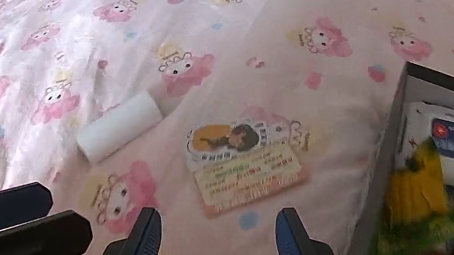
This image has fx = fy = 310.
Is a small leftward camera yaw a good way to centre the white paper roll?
Yes
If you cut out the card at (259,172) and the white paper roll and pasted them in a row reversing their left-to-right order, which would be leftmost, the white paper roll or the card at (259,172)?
The card
